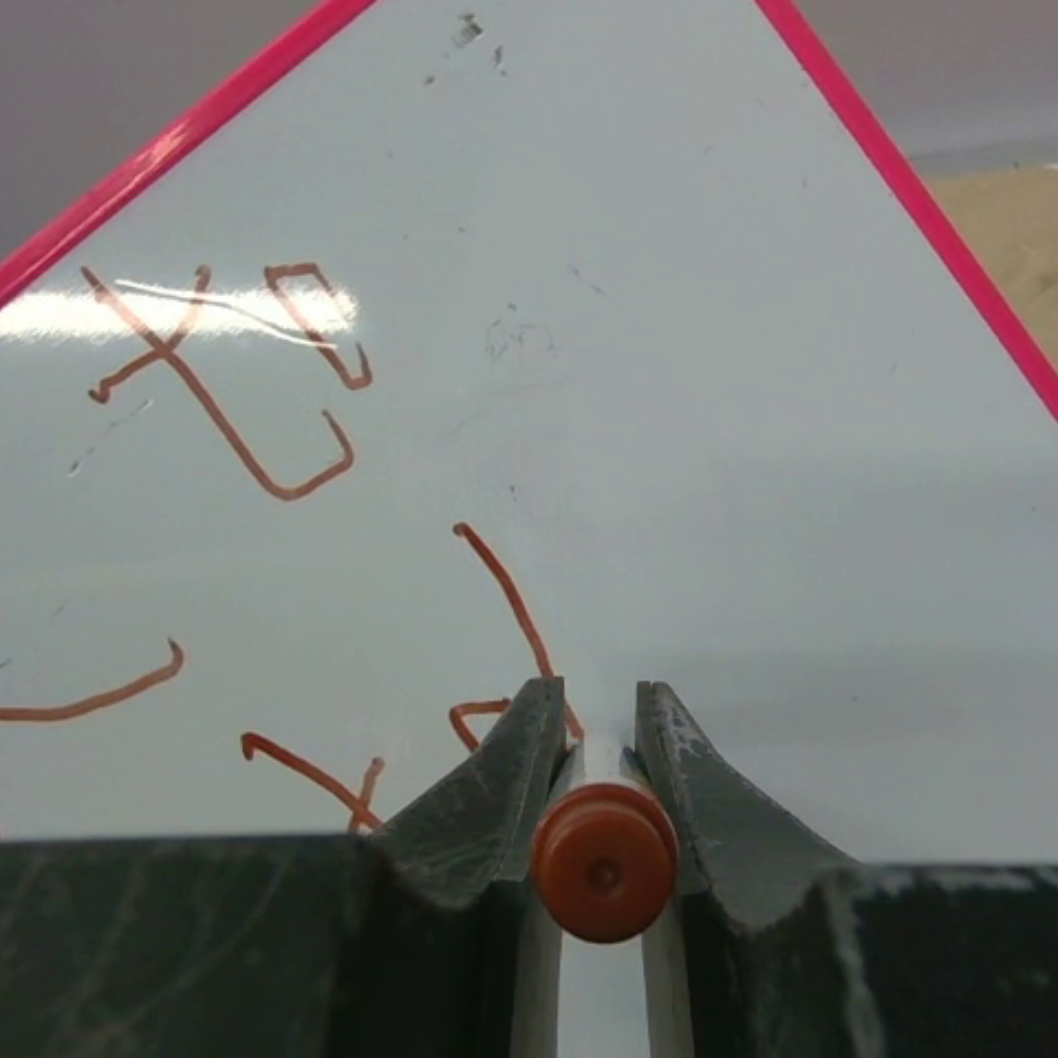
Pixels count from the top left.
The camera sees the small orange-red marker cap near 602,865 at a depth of 8.3 cm.
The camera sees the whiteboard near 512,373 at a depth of 15.7 cm.
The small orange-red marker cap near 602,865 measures 1.2 cm across.
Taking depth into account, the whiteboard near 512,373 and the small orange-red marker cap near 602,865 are 9.4 cm apart.
